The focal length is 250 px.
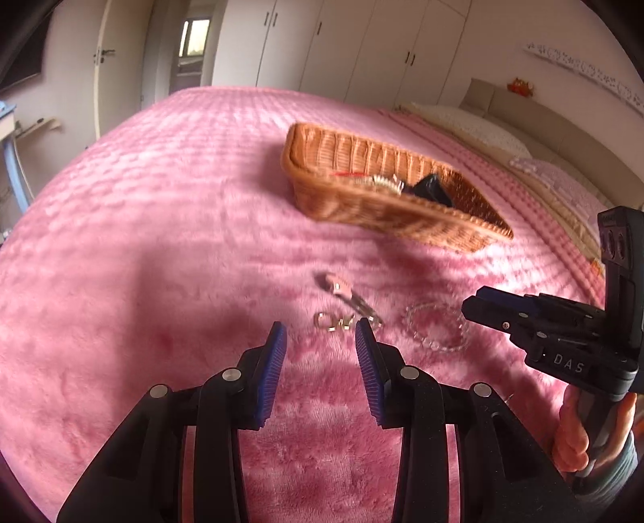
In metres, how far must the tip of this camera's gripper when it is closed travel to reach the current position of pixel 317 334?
0.025

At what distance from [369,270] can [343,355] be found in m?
0.088

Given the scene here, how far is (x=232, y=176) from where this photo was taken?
27.0 centimetres

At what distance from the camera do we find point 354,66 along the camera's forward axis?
61.11 inches

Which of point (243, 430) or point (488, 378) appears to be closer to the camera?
point (243, 430)

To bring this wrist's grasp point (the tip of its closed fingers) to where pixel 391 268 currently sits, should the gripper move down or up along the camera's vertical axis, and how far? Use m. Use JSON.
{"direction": "up", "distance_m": 0.033}

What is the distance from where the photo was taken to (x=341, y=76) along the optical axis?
1.605 meters

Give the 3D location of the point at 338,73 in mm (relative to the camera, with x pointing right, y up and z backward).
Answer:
(138, 1588, -1579)

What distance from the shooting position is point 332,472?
9.4 cm

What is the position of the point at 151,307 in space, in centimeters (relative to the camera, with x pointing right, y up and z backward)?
(-11.1, -2.7, -13.2)

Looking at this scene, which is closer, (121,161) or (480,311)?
(480,311)

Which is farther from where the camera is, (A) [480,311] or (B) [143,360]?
(A) [480,311]

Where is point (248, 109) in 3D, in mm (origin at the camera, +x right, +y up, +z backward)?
(-204, 434, -564)

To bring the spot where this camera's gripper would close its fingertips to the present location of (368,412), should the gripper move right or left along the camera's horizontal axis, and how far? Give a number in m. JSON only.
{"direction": "right", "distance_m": 0.027}

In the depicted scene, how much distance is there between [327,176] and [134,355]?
187mm

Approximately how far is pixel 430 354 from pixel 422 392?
0.111 meters

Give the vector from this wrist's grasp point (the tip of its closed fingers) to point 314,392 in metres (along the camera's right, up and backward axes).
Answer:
(-0.004, -0.036, 0.005)

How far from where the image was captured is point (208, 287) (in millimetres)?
156

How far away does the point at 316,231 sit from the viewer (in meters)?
0.233

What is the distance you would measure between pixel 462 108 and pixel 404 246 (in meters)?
1.963

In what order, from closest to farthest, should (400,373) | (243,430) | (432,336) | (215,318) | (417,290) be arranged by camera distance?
1. (400,373)
2. (243,430)
3. (215,318)
4. (432,336)
5. (417,290)

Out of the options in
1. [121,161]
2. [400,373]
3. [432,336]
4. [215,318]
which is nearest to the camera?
[400,373]

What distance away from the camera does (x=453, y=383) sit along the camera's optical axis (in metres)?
0.147

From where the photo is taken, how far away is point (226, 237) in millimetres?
195

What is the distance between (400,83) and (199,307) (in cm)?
244.6

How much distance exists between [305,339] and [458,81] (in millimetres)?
2665

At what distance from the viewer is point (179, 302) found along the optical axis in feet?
0.464
